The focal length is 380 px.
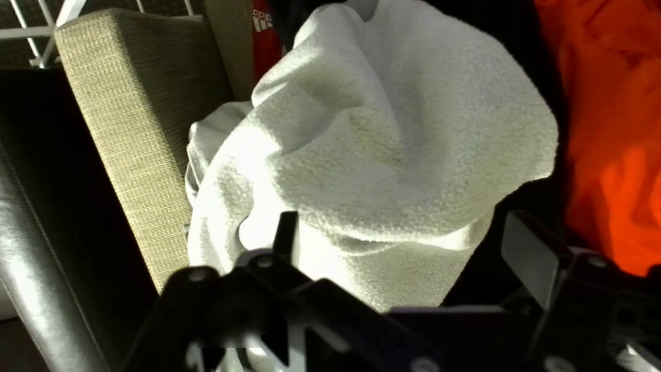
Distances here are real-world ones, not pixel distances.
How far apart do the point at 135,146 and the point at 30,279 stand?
277 millimetres

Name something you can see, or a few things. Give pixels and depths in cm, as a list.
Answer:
- beige sofa armrest (124, 150): 50.4 cm

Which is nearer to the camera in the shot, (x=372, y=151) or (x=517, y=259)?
(x=517, y=259)

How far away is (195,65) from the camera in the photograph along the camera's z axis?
600mm

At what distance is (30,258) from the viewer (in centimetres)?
55.6

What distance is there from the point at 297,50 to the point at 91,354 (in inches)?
23.58

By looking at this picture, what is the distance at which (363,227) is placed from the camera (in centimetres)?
19.7

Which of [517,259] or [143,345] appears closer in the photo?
[143,345]

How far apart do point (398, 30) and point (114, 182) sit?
0.42 meters

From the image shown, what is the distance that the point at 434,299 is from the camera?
0.31m

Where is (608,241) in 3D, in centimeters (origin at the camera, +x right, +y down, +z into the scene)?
(23.6, 4.7, 32.6)

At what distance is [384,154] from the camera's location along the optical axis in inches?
8.83

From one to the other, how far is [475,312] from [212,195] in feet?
0.58

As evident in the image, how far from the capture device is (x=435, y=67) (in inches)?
10.01

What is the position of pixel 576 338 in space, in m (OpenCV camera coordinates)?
(0.049, 0.030, 0.076)

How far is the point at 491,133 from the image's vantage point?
0.21 m

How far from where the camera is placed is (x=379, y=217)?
19.9 cm

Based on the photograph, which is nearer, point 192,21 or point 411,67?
point 411,67
